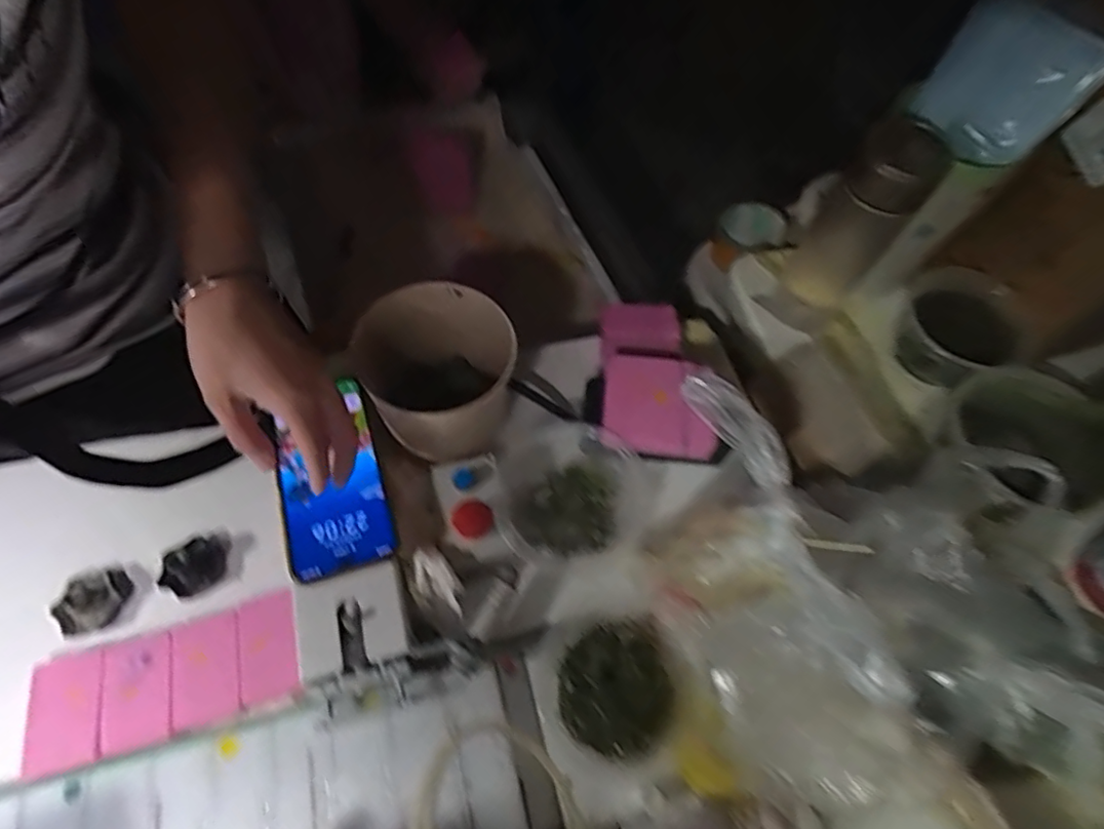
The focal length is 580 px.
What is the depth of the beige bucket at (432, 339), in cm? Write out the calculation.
Endpoints: (432, 282), (432, 463)
Physical span ≈ 14.2 cm
Apparent span = 463 - 282 = 181 px
Depth = focal length * physical span / apparent span = 580 * 14.2 / 181 = 45.5 cm
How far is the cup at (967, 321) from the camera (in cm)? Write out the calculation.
Endpoints: (895, 334), (1025, 334)
Physical span ≈ 12.5 cm
Apparent span = 1025 - 895 = 130 px
Depth = focal length * physical span / apparent span = 580 * 12.5 / 130 = 55.8 cm
